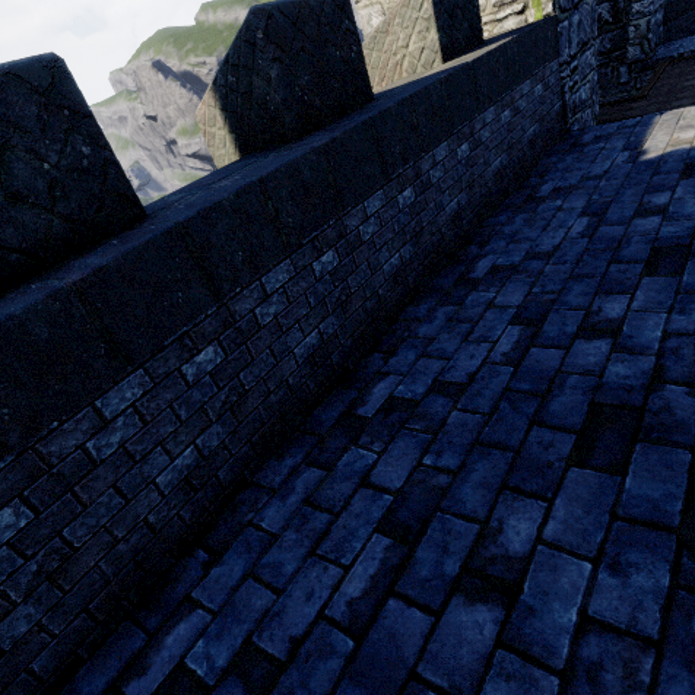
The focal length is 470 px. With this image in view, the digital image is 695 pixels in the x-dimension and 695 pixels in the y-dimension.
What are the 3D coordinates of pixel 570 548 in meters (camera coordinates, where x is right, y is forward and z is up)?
(1.04, 2.16, -0.94)

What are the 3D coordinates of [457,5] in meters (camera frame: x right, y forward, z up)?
(1.39, 6.20, 4.32)

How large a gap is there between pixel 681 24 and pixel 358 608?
1938cm

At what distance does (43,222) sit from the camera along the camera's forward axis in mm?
2694

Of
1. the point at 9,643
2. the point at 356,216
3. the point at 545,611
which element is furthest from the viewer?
the point at 356,216

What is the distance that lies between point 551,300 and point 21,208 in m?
3.80

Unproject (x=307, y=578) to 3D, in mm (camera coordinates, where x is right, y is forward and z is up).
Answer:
(-215, 2420, -1236)

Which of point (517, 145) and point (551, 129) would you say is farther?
point (551, 129)

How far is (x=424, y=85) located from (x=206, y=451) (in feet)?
12.9

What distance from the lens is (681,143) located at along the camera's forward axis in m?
6.06

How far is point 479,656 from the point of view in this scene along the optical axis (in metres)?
1.88

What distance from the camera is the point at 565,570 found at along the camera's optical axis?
206cm

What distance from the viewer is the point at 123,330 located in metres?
2.47

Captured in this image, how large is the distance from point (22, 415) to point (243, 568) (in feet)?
4.59

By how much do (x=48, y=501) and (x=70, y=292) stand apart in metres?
1.03

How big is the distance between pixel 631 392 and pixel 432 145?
312 centimetres

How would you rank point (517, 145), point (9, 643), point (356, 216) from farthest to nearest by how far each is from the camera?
point (517, 145) → point (356, 216) → point (9, 643)

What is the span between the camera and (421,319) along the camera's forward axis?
4398 millimetres

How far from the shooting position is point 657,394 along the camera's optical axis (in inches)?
109

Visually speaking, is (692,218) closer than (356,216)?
No

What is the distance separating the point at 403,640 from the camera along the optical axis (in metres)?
2.02

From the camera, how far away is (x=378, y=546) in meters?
2.46

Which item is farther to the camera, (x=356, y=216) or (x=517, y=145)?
(x=517, y=145)
